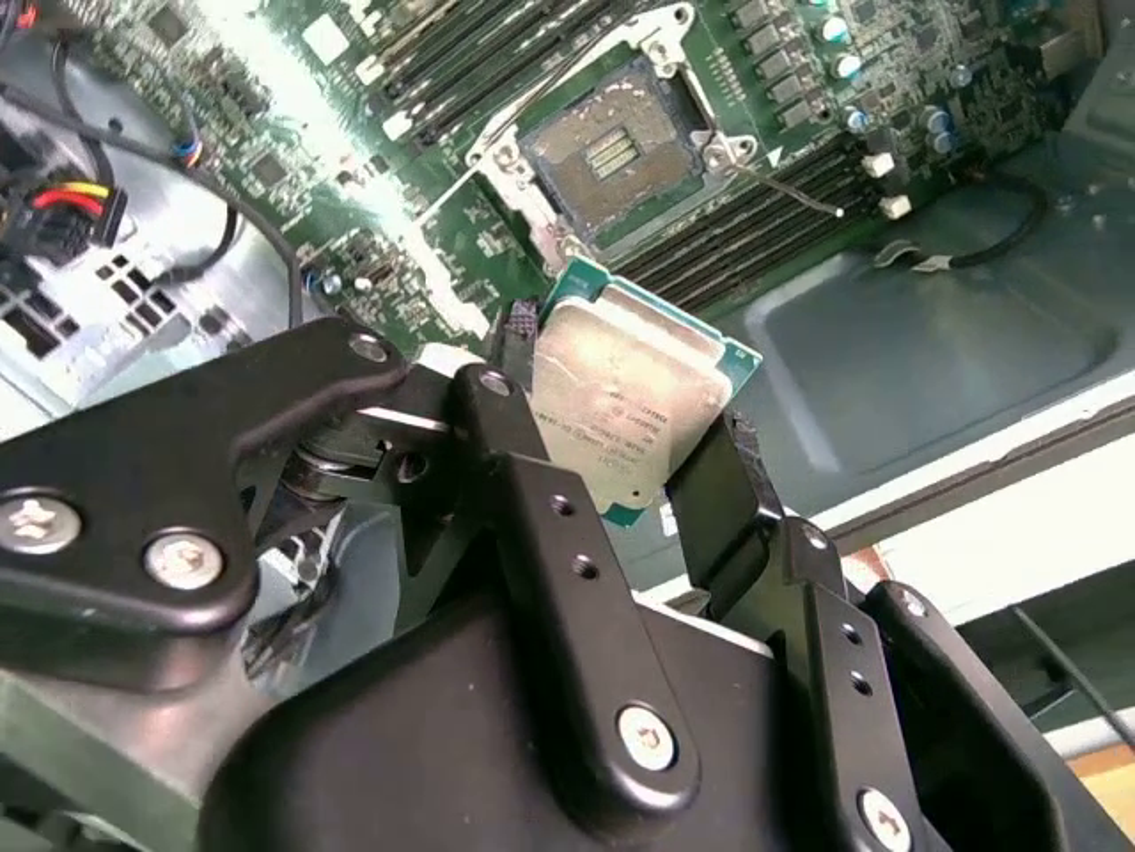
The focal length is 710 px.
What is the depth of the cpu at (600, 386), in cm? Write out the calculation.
Physical size ≈ 4.1 cm
Endpoints: (535, 348), (696, 444)
Size in pixels = √((696 - 535)² + (444 - 348)²) = 187 px
Depth = focal length × physical size / size in pixels = 710 × 4.1 / 187 = 15.6 cm
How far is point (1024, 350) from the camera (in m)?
0.217
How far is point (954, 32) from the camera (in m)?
0.263
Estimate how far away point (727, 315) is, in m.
0.326
